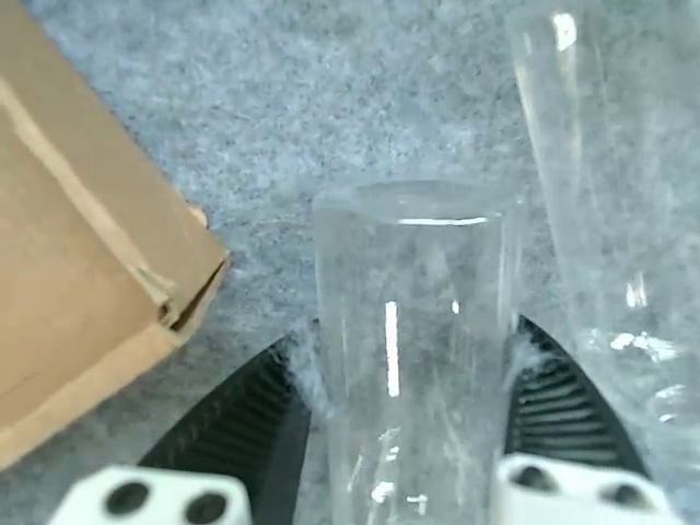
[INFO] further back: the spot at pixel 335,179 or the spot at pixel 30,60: The spot at pixel 335,179
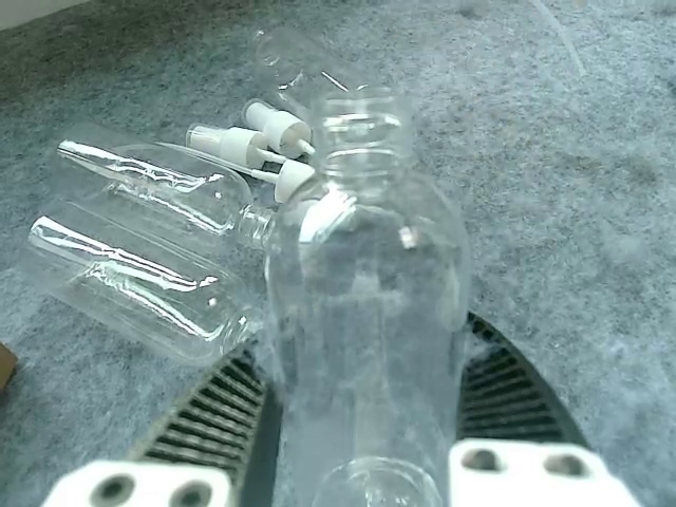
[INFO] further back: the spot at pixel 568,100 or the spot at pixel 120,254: The spot at pixel 568,100
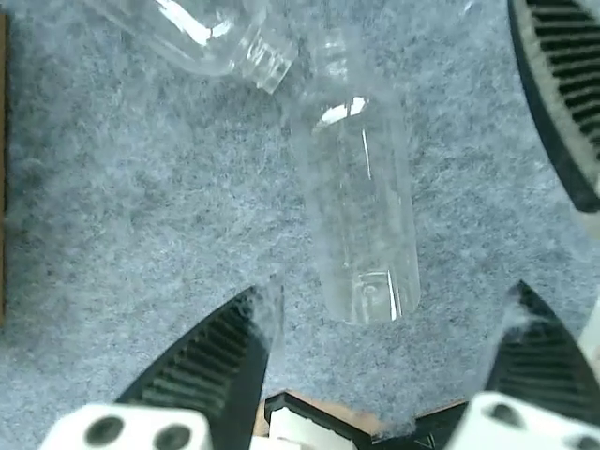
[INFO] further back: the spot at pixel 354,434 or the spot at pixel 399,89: The spot at pixel 354,434
